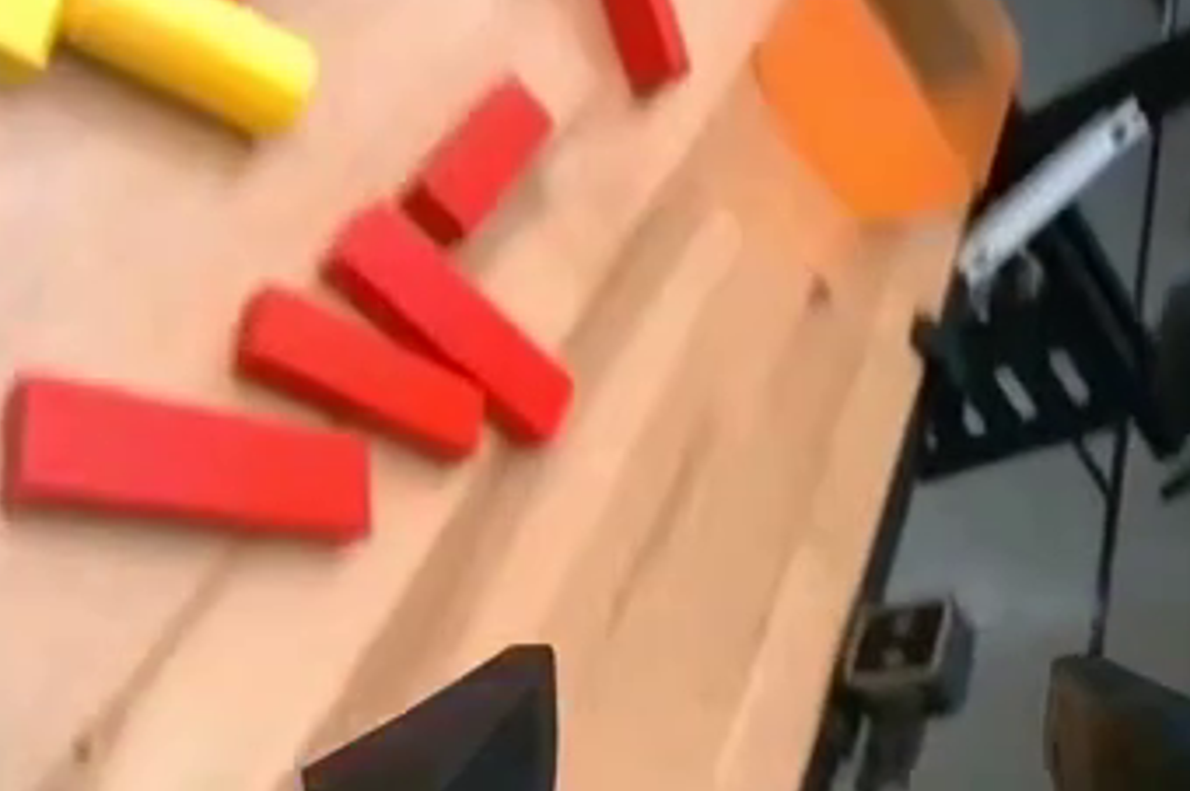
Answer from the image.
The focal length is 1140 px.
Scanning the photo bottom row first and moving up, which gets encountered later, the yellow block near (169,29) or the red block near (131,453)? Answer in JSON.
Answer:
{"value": "the yellow block"}
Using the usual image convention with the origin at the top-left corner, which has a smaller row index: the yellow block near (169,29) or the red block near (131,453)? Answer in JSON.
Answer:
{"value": "the yellow block"}
